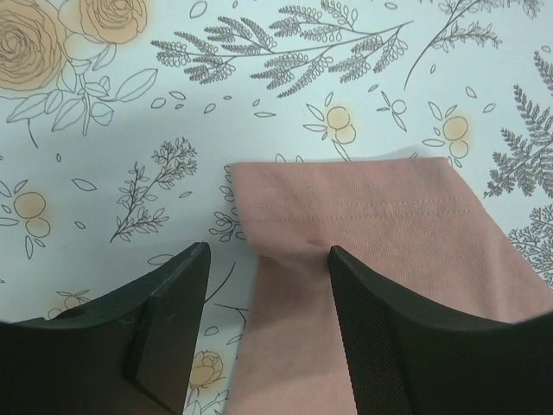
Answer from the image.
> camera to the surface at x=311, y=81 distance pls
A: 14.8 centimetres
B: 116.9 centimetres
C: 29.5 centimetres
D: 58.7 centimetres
A
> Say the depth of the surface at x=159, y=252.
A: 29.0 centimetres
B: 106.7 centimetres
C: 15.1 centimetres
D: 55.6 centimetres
C
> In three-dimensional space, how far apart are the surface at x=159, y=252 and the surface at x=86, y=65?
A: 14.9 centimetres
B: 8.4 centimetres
B
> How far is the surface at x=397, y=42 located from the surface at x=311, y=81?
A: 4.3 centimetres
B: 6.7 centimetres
A
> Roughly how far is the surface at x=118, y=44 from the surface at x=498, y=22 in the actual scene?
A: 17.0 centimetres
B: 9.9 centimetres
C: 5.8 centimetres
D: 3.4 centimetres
A
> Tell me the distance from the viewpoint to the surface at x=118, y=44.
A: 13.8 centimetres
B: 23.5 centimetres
A
